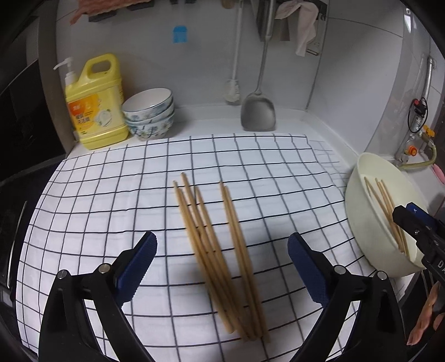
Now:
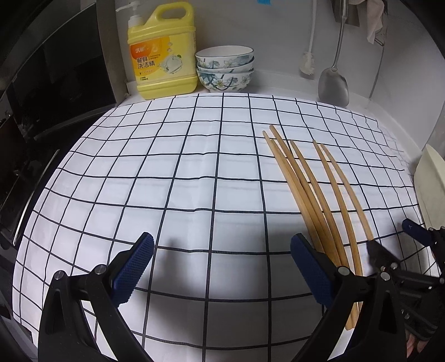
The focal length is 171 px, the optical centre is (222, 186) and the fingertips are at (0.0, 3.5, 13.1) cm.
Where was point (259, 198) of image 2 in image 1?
[162, 246]
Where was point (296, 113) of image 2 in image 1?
[210, 152]
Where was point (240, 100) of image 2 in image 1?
[160, 147]
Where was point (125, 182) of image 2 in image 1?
[77, 236]
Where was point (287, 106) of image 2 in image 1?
[203, 146]
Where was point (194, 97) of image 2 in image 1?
[123, 148]
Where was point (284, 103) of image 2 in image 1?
[200, 143]
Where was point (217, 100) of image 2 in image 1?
[141, 151]
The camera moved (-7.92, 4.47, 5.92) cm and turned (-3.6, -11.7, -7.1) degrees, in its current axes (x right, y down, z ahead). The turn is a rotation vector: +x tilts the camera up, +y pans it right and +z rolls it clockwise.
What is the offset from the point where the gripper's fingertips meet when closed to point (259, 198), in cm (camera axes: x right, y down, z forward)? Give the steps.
In image 1: (162, 246)
Lens distortion: too large to triangulate
Depth by eye ~ 16.4 cm
Right of the camera = (x - centre x) * depth / focal length = (259 - 222) * 16.4 / 171 = 3.5 cm
Down from the camera = (y - centre y) * depth / focal length = (198 - 186) * 16.4 / 171 = 1.2 cm
Offset = (right, down, depth) - fingertips = (3.5, 1.2, 16.4) - (0.0, 3.5, 13.1) = (3.5, -2.3, 3.3) cm
Between the fingers? no
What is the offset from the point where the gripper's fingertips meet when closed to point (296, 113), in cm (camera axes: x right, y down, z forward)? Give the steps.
In image 1: (210, 152)
Lens distortion: too large to triangulate
Depth by eye ~ 26.7 cm
Right of the camera ~ 13.3 cm
Down from the camera ~ -13.1 cm
Offset = (right, down, depth) - fingertips = (13.3, -13.1, 26.7) - (0.0, 3.5, 13.1) = (13.3, -16.6, 13.6) cm
Between the fingers? no
